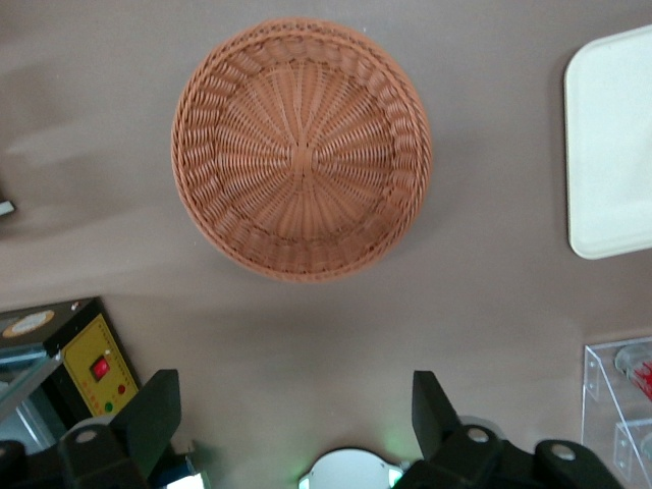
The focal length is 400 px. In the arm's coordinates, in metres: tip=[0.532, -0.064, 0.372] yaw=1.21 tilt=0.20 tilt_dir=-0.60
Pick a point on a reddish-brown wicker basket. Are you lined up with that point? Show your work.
Reddish-brown wicker basket: pixel (302, 147)
Going straight down, the gripper lands at: (330, 190)
Gap right in the image: about -0.034 m
Gap up in the image: about 0.053 m
Image right, in the arm's axes = (cos(yaw), sin(yaw)) = (cos(1.21), sin(1.21)) = (0.353, 0.936)
Image up, in the arm's axes = (-sin(yaw), cos(yaw)) = (-0.936, 0.353)
Move = gap right * image right + gap up * image up = -0.034 * (0.353, 0.936) + 0.053 * (-0.936, 0.353) = (-0.062, -0.013) m
Target = tip + move = (0.532, -0.064) + (-0.062, -0.013) = (0.470, -0.077) m
Length of the move = sqrt((-0.062)^2 + (-0.013)^2) = 0.063 m
Lined up (within 0.02 m)? 0.063 >= 0.02, so no
